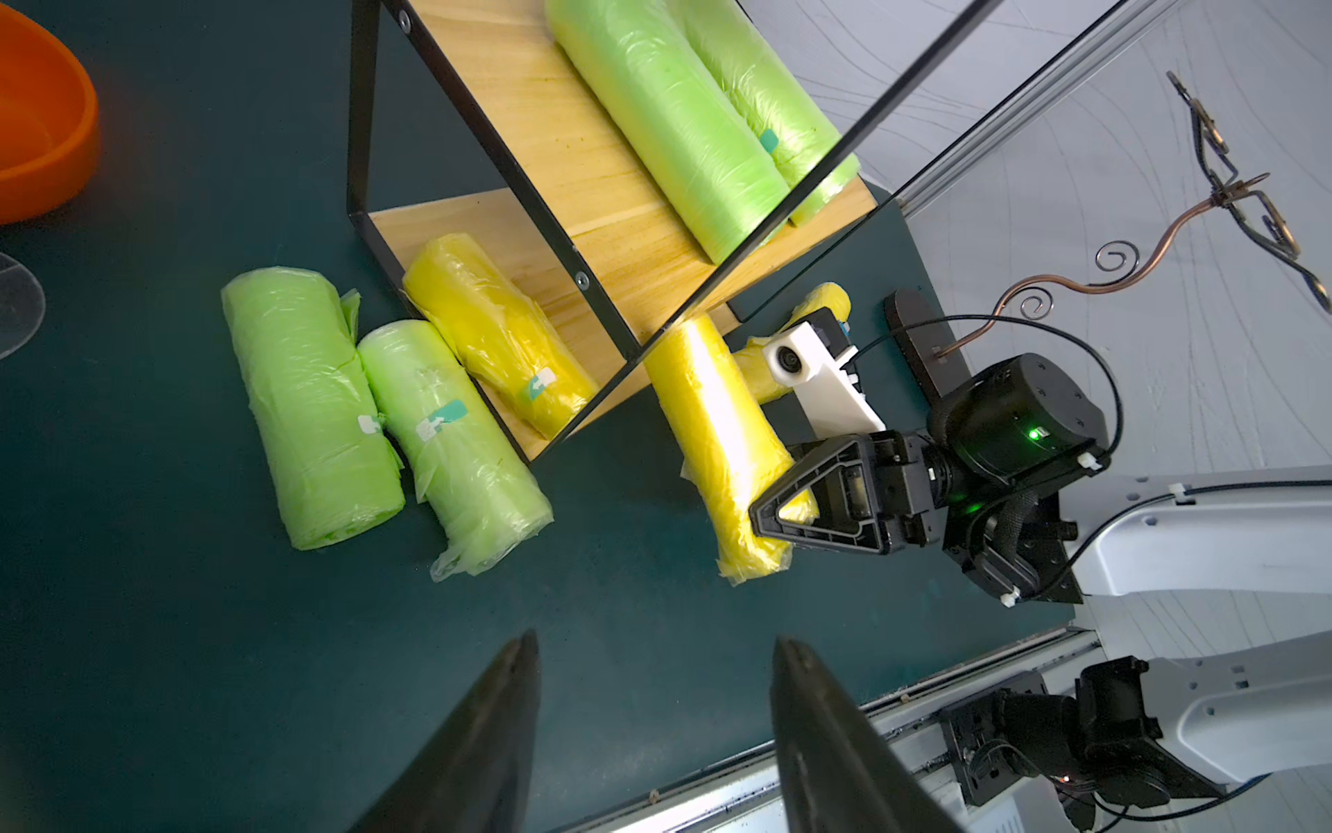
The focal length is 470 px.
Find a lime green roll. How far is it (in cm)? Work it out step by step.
Position in the image: (335, 464)
Edges: (281, 267), (354, 535)
Span in the image = √((354 - 281)² + (535 - 267)²) = 278 px
True span ≈ 13.4 cm
Depth = focal length × true span / span in the image = 470 × 13.4 / 278 = 22.7 cm
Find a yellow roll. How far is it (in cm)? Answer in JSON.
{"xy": [497, 331], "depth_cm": 28.0}
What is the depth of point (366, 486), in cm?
23.0
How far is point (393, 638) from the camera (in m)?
0.25
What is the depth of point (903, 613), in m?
0.46
